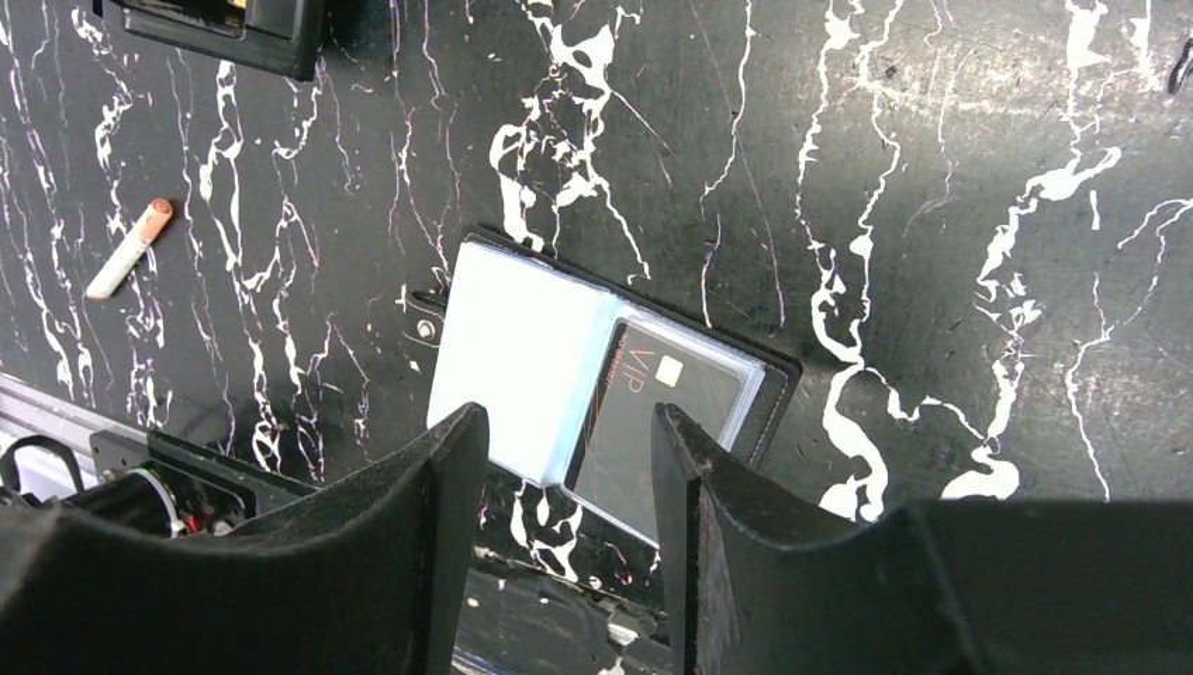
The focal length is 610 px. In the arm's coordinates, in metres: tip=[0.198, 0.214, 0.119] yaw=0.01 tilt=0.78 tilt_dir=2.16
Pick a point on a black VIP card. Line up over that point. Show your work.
Black VIP card: pixel (652, 373)
Going straight down, the gripper lands at: (695, 336)
Error right in the image ~ -0.016 m
Error up in the image ~ -0.017 m
Image right, in the arm's axes = (cos(yaw), sin(yaw)) = (cos(0.01), sin(0.01)) = (1.000, 0.010)
Image up, in the arm's axes = (-sin(yaw), cos(yaw)) = (-0.010, 1.000)
Move = error right * image right + error up * image up = -0.016 * (1.000, 0.010) + (-0.017) * (-0.010, 1.000) = (-0.016, -0.017) m
Goal = tip + move = (0.198, 0.214) + (-0.016, -0.017) = (0.182, 0.197) m
Distance to move = sqrt((-0.016)**2 + (-0.017)**2) = 0.023 m
Lined up already (within 0.02 m)? 0.023 >= 0.02, so no
